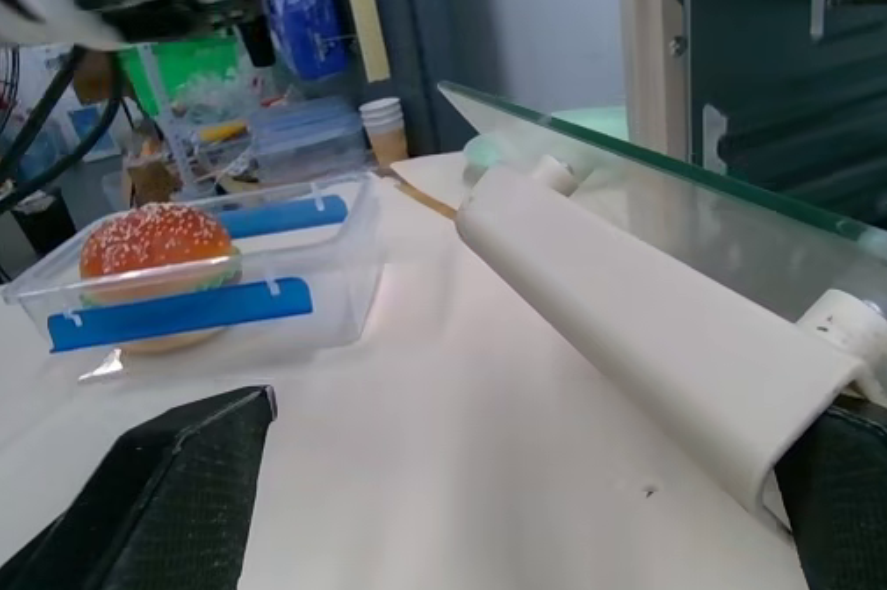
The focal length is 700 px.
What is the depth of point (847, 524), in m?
0.076
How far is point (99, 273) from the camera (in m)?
0.393
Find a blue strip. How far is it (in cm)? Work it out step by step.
Location: (243, 302)
Opposite edges: (49, 334), (309, 293)
Apparent span = √((309 - 49)² + (334 - 293)²) = 263 px
Actual span ≈ 14.5 cm
Depth = focal length · actual span / apparent span = 700 · 14.5 / 263 = 38.6 cm
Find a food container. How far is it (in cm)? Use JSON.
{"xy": [302, 273], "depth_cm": 37.5}
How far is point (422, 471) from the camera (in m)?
0.290
